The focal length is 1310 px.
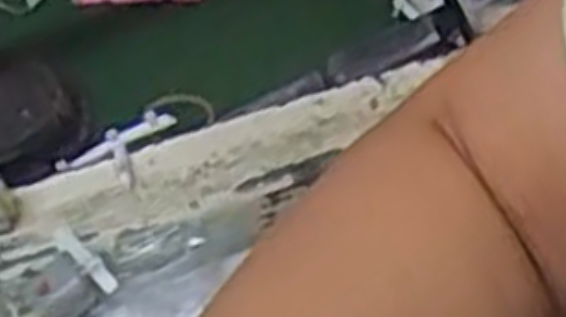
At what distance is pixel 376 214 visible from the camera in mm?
349

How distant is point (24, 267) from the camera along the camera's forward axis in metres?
0.468

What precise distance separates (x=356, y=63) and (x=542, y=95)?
0.670 feet

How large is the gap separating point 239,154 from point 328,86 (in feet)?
0.198

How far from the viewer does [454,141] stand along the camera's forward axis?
0.361 m

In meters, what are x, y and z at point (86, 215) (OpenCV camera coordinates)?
(-0.071, 0.021, 0.482)

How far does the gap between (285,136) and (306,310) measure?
19.2 centimetres

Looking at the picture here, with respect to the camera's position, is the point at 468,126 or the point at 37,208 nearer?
the point at 468,126

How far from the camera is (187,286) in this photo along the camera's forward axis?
468 mm

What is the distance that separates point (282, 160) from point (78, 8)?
160 millimetres

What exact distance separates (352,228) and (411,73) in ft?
0.678

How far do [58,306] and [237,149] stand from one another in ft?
0.313

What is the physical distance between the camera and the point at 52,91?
1.793 ft

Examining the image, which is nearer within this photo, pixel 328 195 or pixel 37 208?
pixel 328 195

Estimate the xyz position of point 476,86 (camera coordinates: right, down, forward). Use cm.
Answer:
(5.5, -2.1, 37.2)

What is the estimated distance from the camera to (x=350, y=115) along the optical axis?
51.8 cm

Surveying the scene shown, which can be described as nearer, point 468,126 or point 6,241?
point 468,126

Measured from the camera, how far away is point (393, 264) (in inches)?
13.25

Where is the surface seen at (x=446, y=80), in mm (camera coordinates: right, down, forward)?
(48, -23, 383)

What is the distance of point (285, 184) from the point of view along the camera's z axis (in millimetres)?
496

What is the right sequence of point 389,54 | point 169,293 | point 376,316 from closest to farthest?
point 376,316 < point 169,293 < point 389,54

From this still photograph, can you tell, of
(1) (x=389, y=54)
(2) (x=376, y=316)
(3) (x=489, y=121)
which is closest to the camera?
(2) (x=376, y=316)

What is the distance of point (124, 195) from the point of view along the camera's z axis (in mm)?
489
